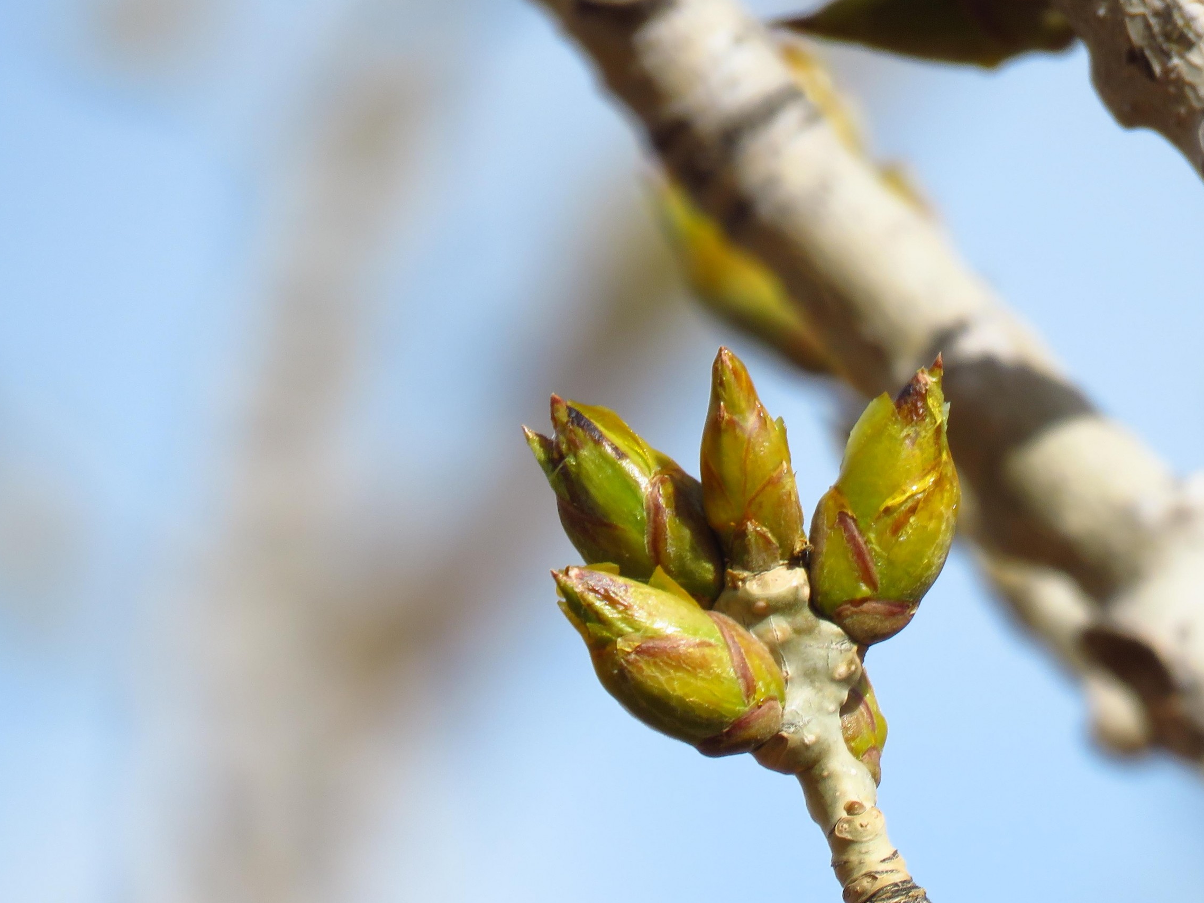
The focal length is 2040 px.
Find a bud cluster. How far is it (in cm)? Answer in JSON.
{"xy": [742, 539], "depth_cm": 12.0}
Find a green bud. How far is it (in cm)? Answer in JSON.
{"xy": [887, 513], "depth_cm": 11.7}
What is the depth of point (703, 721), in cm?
11.4
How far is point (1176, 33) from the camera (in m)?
0.125
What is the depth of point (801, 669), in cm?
11.8
